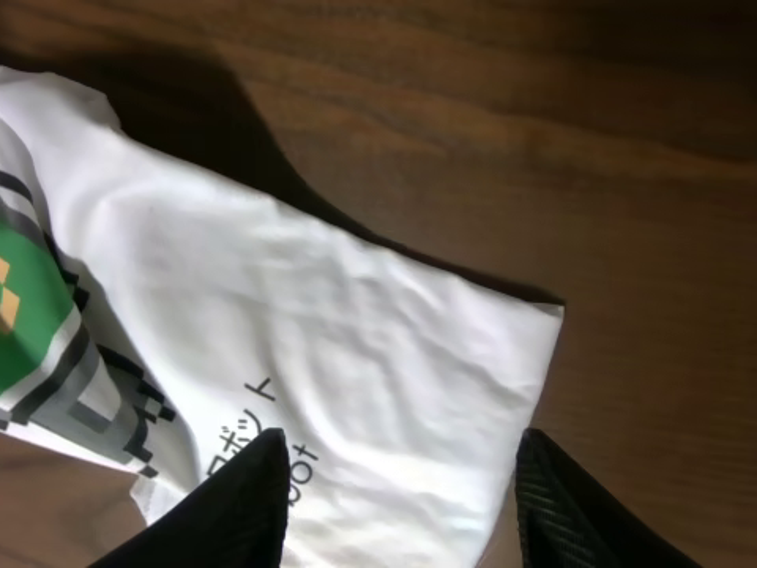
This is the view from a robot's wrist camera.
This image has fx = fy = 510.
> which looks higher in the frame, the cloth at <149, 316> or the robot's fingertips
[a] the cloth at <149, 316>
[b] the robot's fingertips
a
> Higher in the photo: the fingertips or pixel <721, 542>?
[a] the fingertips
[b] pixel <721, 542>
a
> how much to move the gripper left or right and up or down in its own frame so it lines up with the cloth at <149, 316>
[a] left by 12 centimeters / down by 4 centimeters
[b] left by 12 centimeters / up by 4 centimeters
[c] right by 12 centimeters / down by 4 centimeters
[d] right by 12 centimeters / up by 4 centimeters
a
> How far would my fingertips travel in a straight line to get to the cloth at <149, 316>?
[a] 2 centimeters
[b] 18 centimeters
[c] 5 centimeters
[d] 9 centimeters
b
